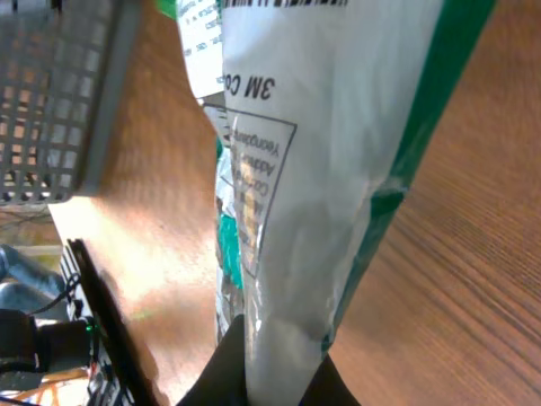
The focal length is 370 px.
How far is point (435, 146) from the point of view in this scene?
215 millimetres

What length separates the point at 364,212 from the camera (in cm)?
7.0

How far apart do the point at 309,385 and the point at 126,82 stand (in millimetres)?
551

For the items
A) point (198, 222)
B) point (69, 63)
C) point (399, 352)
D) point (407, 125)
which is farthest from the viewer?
point (69, 63)

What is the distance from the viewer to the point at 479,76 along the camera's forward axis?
0.656 feet

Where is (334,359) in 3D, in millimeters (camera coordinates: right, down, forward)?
(44, 109, 255)

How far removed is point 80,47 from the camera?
0.487 metres

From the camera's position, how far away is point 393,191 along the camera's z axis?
0.229ft

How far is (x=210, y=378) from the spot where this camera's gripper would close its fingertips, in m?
0.034

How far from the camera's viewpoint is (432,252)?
21.3 cm

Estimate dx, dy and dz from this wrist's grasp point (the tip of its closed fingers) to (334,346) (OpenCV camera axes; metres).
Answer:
(0.046, 0.066, 0.161)

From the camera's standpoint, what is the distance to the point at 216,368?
0.066 metres

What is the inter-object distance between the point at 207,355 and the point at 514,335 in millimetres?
267

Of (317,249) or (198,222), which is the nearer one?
(317,249)

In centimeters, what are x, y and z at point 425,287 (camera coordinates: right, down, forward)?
(9.1, 4.9, 21.4)

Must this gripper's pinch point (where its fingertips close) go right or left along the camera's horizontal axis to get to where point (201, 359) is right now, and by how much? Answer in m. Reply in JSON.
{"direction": "left", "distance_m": 0.068}

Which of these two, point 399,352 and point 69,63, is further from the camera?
point 69,63

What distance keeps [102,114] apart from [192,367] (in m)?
0.387

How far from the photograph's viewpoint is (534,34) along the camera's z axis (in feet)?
0.601

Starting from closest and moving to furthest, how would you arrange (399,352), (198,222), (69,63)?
(399,352), (198,222), (69,63)

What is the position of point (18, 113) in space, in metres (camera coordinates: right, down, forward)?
(-0.333, -0.119, 0.476)

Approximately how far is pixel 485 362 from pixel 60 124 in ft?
1.828

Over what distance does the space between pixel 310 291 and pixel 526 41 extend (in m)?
0.195

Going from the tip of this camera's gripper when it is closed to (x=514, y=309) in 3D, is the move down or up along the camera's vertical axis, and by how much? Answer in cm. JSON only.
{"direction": "down", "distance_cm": 1.9}

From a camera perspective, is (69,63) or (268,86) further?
(69,63)

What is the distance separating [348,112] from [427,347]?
19.2 cm

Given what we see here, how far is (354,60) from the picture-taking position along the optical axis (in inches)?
2.58
